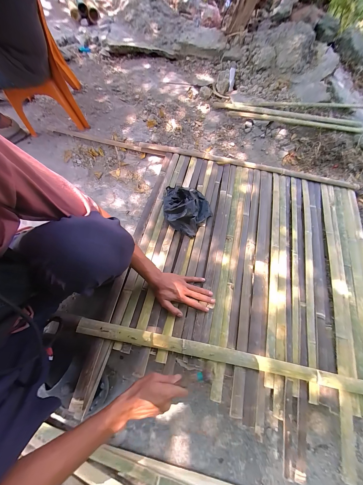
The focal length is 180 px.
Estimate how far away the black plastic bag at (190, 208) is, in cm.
67.3
